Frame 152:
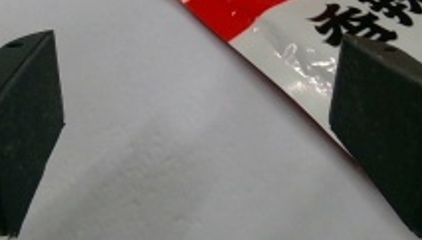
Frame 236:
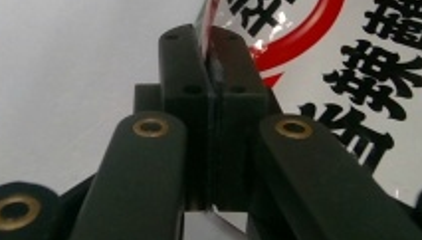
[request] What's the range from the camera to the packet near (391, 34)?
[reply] 5.9 inches
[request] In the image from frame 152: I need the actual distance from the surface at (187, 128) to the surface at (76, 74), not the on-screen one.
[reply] 1.7 inches
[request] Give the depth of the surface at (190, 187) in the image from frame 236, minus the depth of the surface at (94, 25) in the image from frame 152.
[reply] -2.6 inches
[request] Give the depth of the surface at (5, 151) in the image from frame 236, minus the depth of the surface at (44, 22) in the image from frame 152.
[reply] -0.8 inches
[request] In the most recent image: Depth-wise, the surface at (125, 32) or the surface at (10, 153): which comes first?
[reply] the surface at (10, 153)
